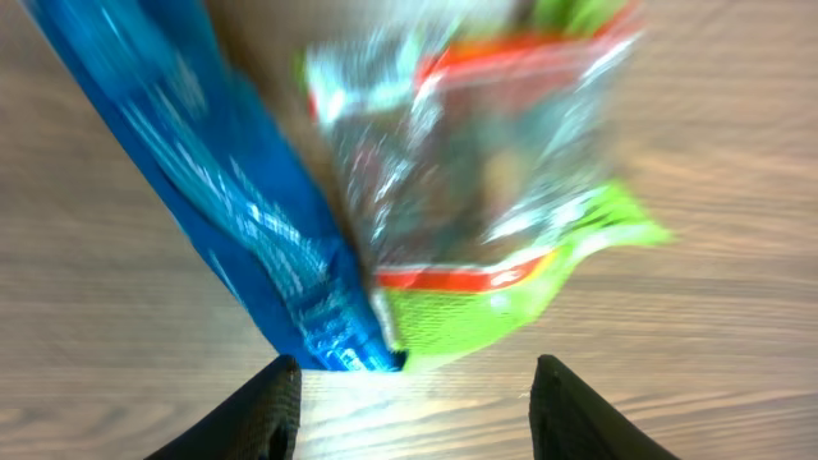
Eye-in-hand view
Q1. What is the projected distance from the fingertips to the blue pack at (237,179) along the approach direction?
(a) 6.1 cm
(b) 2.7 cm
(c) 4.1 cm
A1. (a) 6.1 cm

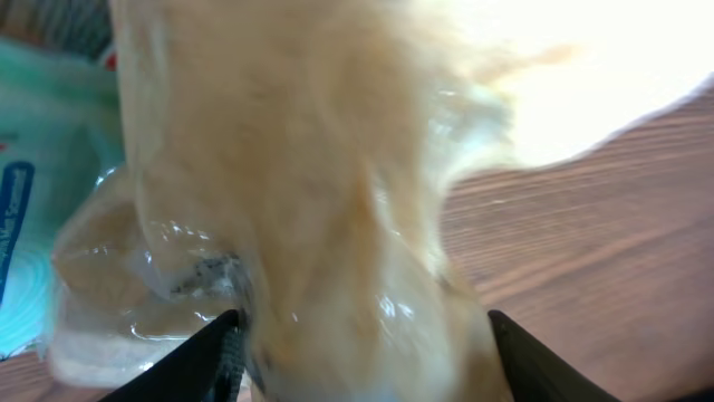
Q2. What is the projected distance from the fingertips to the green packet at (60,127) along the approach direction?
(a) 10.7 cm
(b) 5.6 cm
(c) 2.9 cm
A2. (b) 5.6 cm

